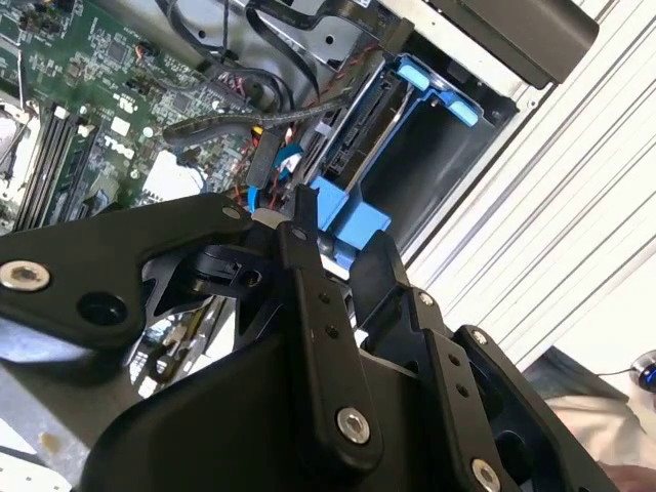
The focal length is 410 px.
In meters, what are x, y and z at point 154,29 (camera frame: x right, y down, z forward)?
(-0.138, -0.172, 0.322)

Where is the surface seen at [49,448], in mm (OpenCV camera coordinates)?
(-42, 31, 61)

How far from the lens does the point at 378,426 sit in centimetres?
6.8

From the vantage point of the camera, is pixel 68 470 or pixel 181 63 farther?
pixel 181 63

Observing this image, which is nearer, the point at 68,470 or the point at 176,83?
the point at 68,470

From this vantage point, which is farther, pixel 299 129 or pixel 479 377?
pixel 299 129

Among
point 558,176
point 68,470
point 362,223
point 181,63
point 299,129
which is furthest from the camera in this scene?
point 558,176

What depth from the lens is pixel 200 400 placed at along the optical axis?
65 mm

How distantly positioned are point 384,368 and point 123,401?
2.10 inches

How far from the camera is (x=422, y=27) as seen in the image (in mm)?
179

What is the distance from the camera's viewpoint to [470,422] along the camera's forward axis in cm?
7.9

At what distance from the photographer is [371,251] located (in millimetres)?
152

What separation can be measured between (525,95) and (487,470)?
6.97 inches

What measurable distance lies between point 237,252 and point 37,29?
13.14 inches

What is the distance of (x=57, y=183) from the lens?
0.341 meters

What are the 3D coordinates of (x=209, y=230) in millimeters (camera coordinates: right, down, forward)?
(-28, -3, 99)

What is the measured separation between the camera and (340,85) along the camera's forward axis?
0.252 meters

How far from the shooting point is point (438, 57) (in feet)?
0.650

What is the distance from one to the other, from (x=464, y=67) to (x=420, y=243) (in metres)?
0.092

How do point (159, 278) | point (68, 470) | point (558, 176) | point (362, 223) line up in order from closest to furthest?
point (68, 470)
point (159, 278)
point (362, 223)
point (558, 176)

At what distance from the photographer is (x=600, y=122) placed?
35.5 centimetres

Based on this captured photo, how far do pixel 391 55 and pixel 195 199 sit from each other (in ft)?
0.334

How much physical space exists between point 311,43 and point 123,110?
18.5 cm
